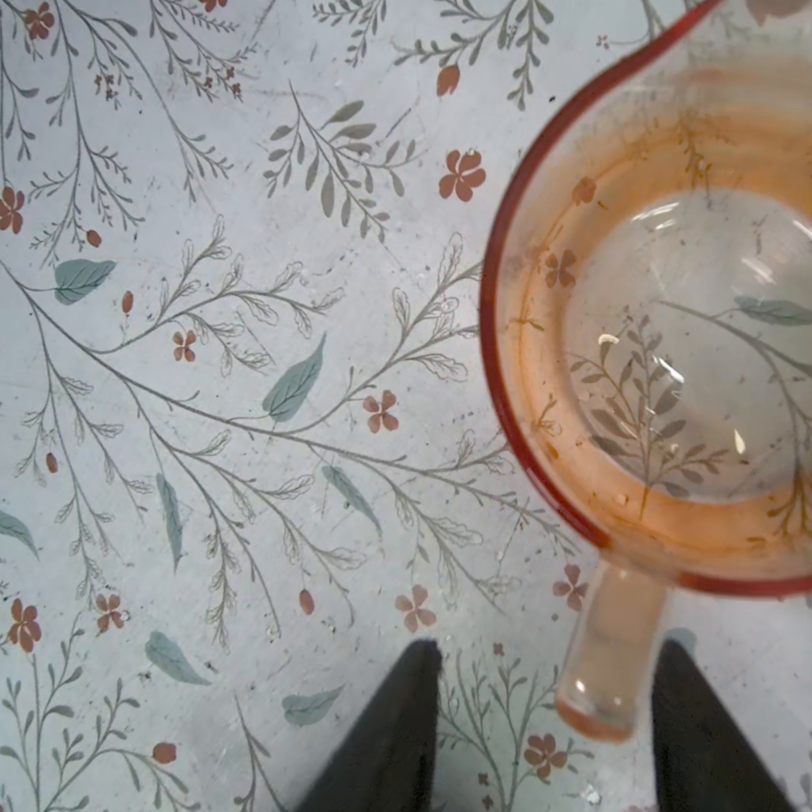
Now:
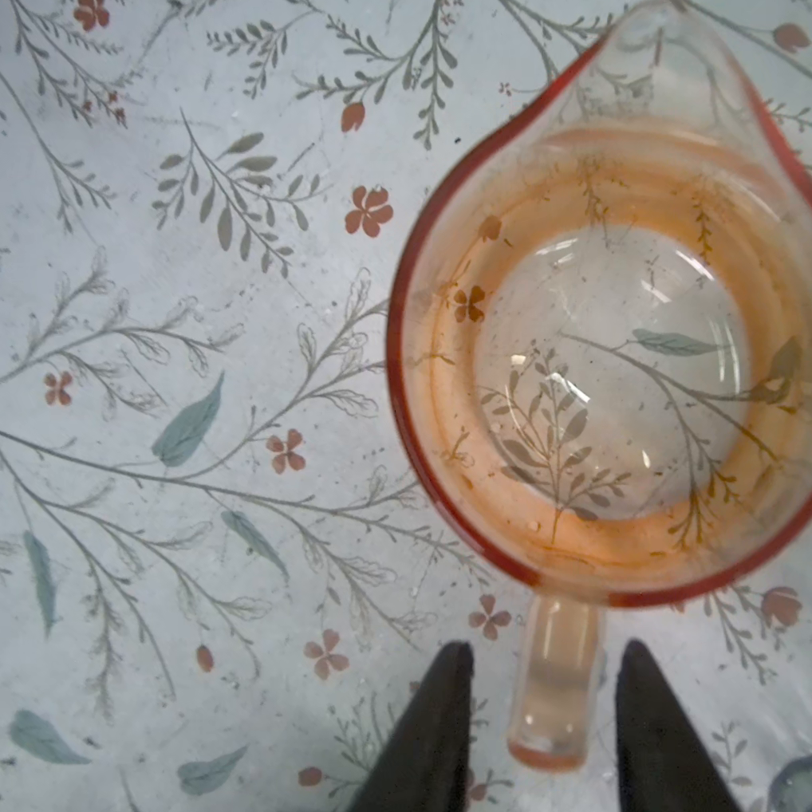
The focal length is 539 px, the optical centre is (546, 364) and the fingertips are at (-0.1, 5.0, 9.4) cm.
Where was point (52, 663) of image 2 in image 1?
[179, 593]
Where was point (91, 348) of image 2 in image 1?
[211, 309]
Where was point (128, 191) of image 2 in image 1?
[243, 162]
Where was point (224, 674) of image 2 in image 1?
[323, 618]
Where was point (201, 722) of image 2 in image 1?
[303, 659]
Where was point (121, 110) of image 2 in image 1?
[237, 85]
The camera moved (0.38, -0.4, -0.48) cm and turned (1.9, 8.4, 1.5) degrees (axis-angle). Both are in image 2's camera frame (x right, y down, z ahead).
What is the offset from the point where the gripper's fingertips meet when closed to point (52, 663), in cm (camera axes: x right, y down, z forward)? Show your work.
Same point in image 1: (179, 593)
Lens distortion: small
Corrected for the turn = (179, 593) rotated by (-1.9, -8.4, -1.5) degrees = (49, 657)
Shift in y = 657 − 663 = -6 px, too small to triangulate
Depth by eye ≈ 18.3 cm
Right of the camera ≈ -16.8 cm
Down from the camera ≈ 9.6 cm
From the fingertips = (right, down, depth) − fingertips = (-16.8, 9.6, 18.3) − (-0.1, 5.0, 9.4) = (-16.7, 4.6, 8.9) cm
Is that point where the fingertips would close? no
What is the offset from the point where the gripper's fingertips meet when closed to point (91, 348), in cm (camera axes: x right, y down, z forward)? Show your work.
Same point in image 1: (211, 309)
Lens distortion: small, but non-square pixels can throw off triangulation
Depth by eye ≈ 18.8 cm
Right of the camera = (x − centre x) × depth ÷ focal length = (91 − 546) × 18.8 ÷ 539 = -15.9 cm
Down from the camera = (y − centre y) × depth ÷ focal length = (348 − 364) × 18.8 ÷ 539 = -0.6 cm
From the fingertips = (right, down, depth) − fingertips = (-15.9, -0.6, 18.8) − (-0.1, 5.0, 9.4) = (-15.8, -5.6, 9.4) cm
Is that point where the fingertips would close? no
